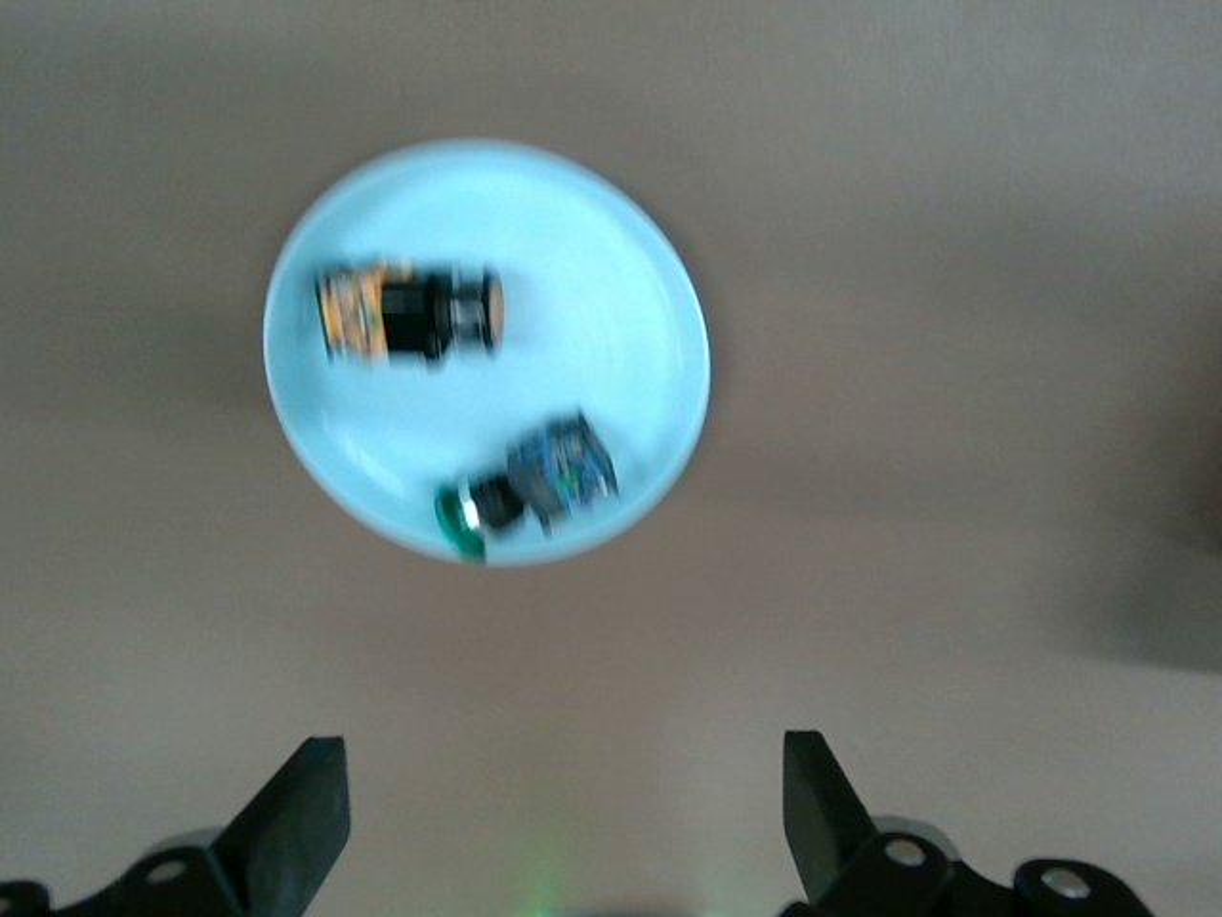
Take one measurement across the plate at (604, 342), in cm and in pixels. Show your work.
Real size ≈ 18.3 cm
Edges: (264, 353), (707, 353)
Size in pixels = 707 - 264 = 443 px
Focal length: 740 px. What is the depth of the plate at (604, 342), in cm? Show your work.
Distance = focal length · real size / size in pixels = 740 · 18.3 / 443 = 30.6 cm
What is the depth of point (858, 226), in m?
0.307
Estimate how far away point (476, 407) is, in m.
0.338
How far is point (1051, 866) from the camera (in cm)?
9.9
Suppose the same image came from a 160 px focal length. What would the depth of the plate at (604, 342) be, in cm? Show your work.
Distance = focal length · real size / size in pixels = 160 · 18.3 / 443 = 6.6 cm
